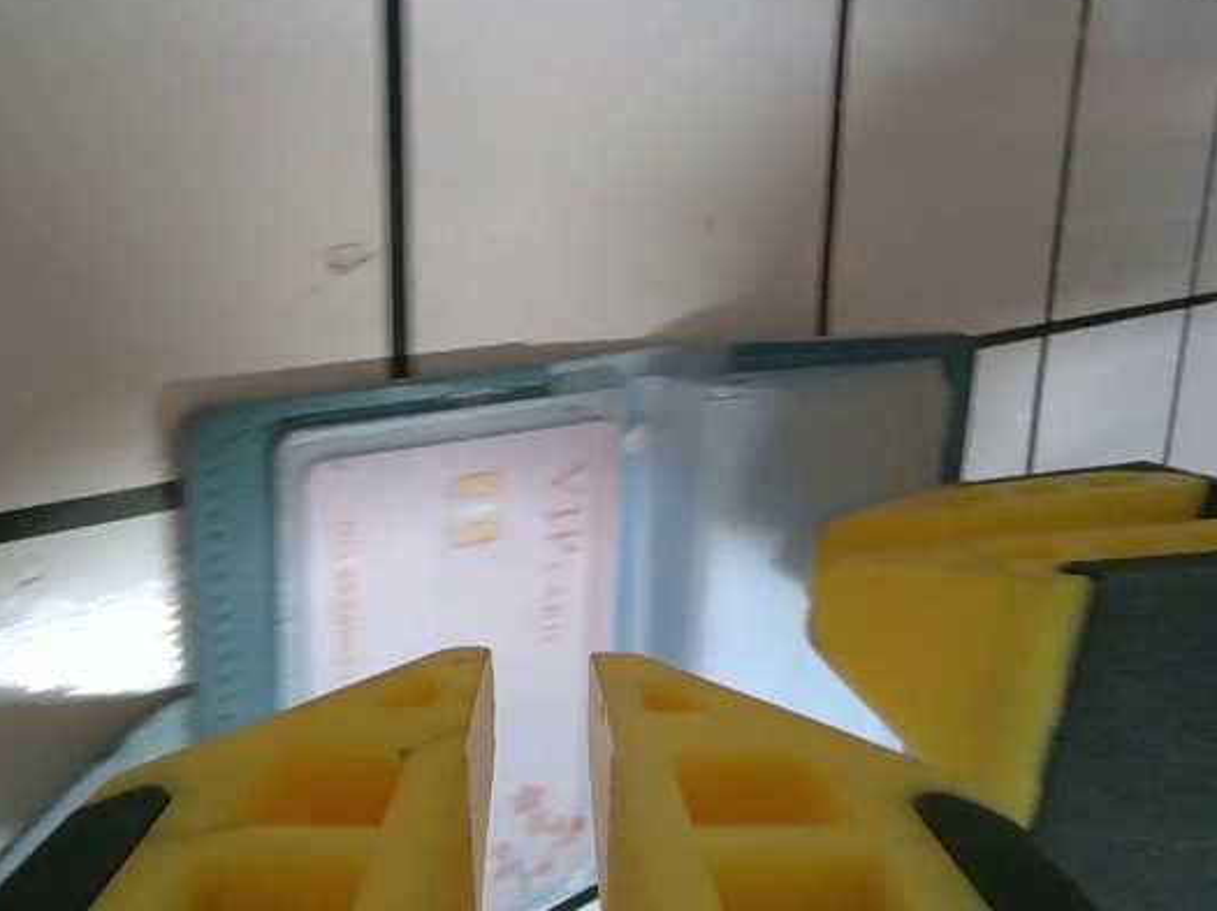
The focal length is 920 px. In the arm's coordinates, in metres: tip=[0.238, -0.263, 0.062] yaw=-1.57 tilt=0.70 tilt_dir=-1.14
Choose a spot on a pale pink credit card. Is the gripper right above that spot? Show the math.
Pale pink credit card: at (469, 541)
Where the gripper would land: (343, 553)
Offset right in the picture ≈ 0.021 m
Offset up in the picture ≈ -0.003 m
Picture right, in the arm's axes = (cos(yaw), sin(yaw)) = (cos(-1.57), sin(-1.57)) = (0.001, -1.000)
Picture up, in the arm's axes = (-sin(yaw), cos(yaw)) = (1.000, 0.001)
Move = offset right * picture right + offset up * picture up = 0.021 * (0.001, -1.000) + (-0.003) * (1.000, 0.001) = (-0.003, -0.021) m
New position = tip + move = (0.238, -0.263) + (-0.003, -0.021) = (0.235, -0.284) m
Length of the move = sqrt((-0.003)^2 + (-0.021)^2) = 0.021 m
Lined up (within 0.02 m)? 0.021 >= 0.02, so no
